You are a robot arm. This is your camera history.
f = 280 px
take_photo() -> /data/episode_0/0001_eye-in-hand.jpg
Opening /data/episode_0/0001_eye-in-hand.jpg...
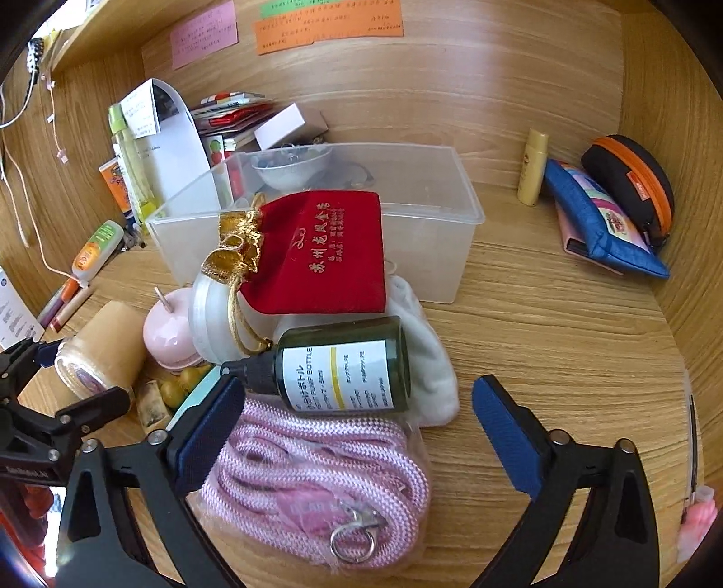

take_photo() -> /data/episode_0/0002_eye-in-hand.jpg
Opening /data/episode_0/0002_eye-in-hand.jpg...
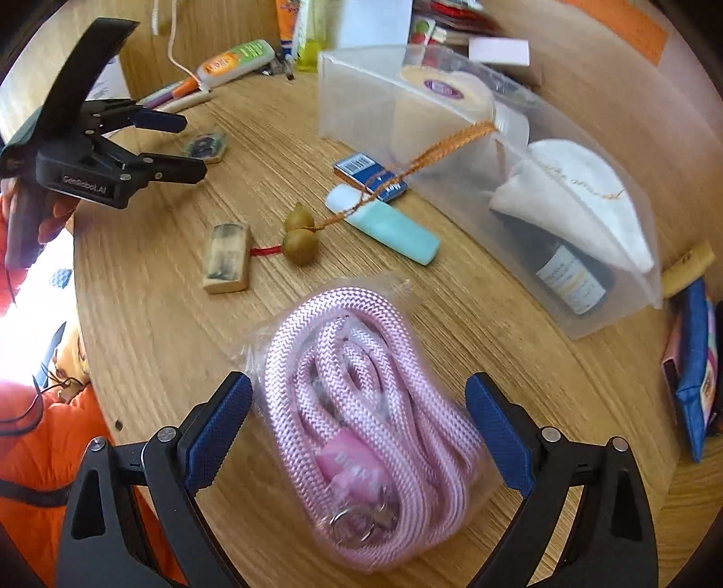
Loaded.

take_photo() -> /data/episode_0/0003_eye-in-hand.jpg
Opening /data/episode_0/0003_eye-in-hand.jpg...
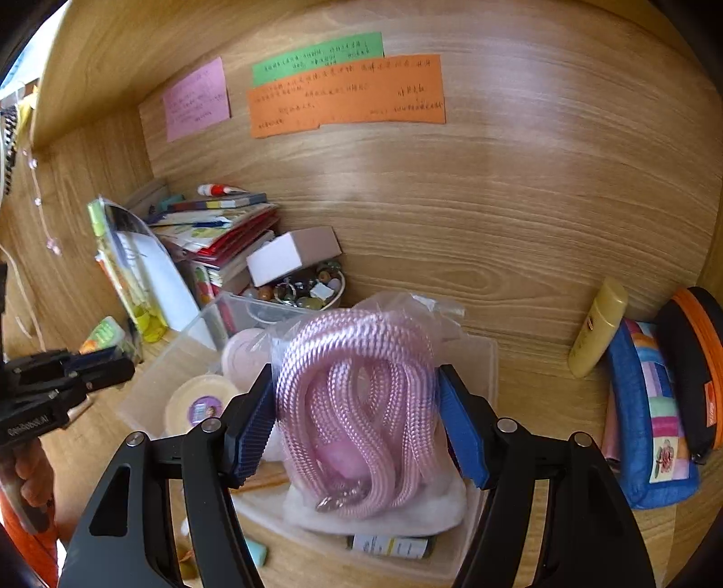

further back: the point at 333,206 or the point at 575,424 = point at 333,206
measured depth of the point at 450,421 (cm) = 8.9
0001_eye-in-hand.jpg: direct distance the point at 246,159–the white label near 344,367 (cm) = 30.1
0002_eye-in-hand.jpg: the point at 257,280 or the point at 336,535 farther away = point at 257,280
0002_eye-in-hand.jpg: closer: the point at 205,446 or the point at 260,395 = point at 205,446
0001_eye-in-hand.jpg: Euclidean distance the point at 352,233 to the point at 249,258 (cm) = 5.2
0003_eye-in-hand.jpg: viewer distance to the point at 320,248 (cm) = 27.2
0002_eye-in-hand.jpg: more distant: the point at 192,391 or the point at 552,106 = point at 552,106
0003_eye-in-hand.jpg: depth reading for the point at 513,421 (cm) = 7.1
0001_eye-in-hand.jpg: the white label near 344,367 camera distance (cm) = 10.2
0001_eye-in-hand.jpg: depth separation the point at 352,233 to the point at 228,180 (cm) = 14.4
